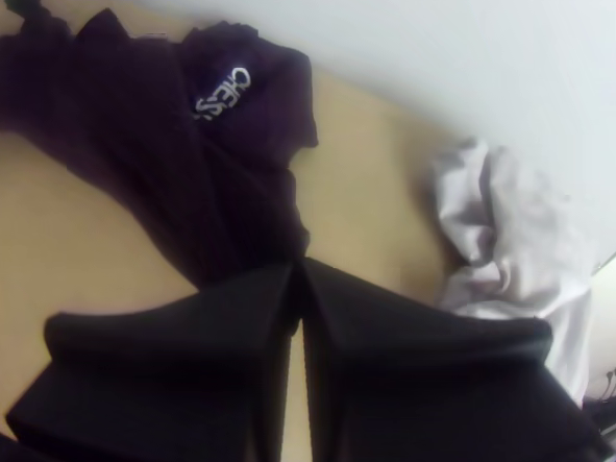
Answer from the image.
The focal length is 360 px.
62 centimeters: is point [302, 212] farther than that from the camera? no
How much distance separates the camera from point [85, 294]? A rough figure will do. 23 centimeters
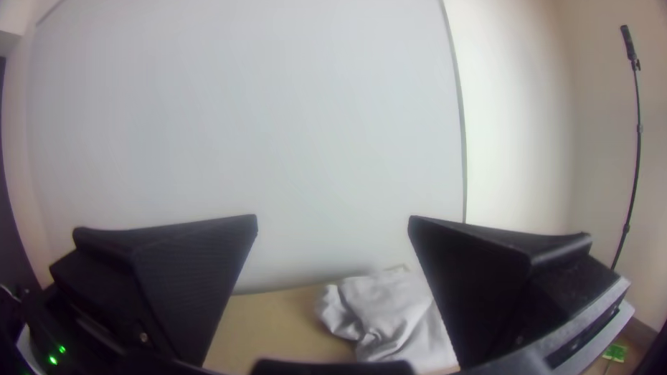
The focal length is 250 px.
200 centimeters: is point [462, 178] farther than that from the camera? no
How much distance separates the camera from point [273, 247]? A rough figure will do. 69 centimeters
